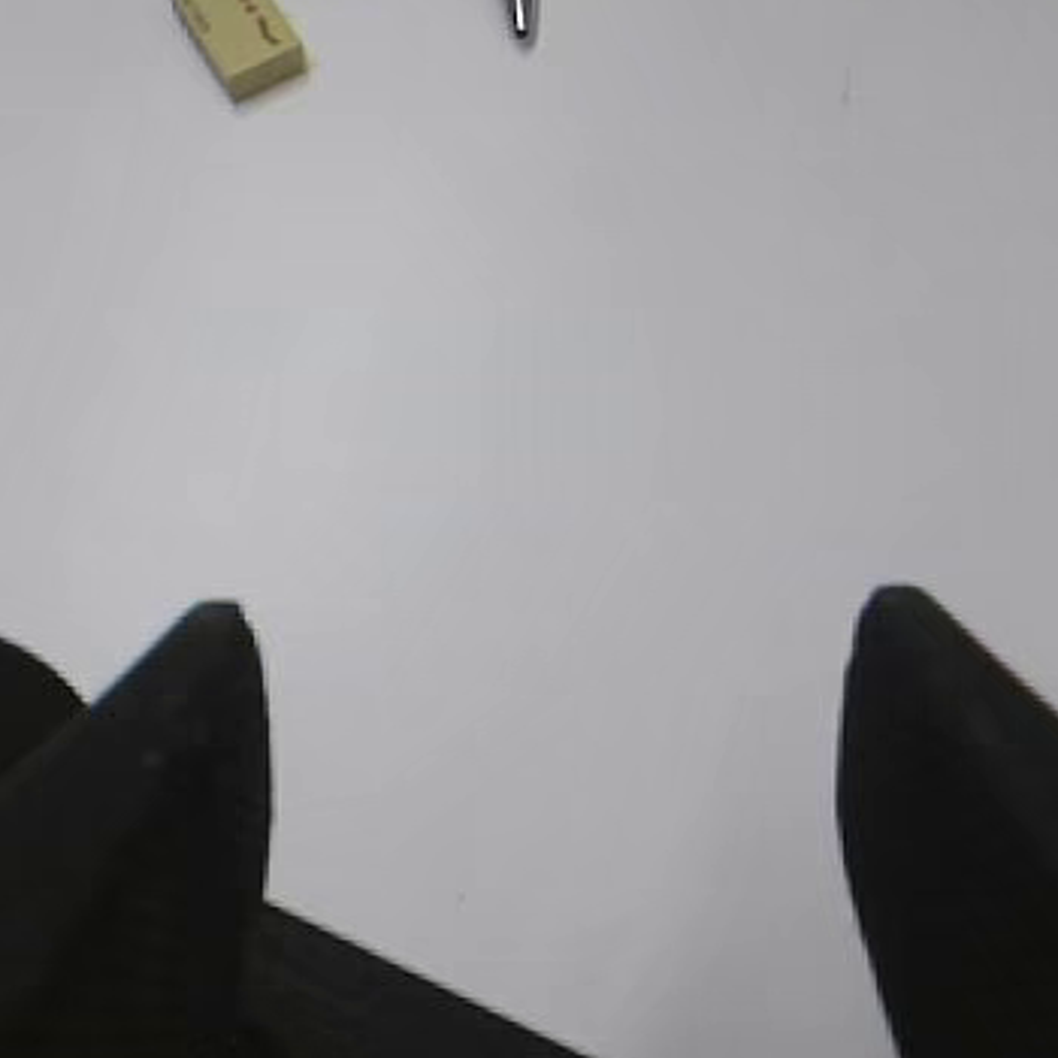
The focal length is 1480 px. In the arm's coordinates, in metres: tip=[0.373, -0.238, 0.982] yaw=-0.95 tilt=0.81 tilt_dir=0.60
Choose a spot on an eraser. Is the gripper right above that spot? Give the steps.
Eraser: at (228, 13)
Spot straight below the gripper: (530, 880)
Offset right in the picture ≈ -0.074 m
Offset up in the picture ≈ 0.201 m
Picture right, in the arm's axes = (cos(yaw), sin(yaw)) = (cos(-0.95), sin(-0.95)) = (0.582, -0.813)
Picture up, in the arm's axes = (-sin(yaw), cos(yaw)) = (0.813, 0.582)
Move = offset right · picture right + offset up · picture up = -0.074 · (0.582, -0.813) + 0.201 · (0.813, 0.582) = (0.120, 0.177) m
New position = tip + move = (0.373, -0.238) + (0.120, 0.177) = (0.493, -0.061) m
Distance to move = √(0.120² + 0.177²) = 0.214 m
Lined up (within 0.02 m)? 0.214 ≥ 0.02, so no
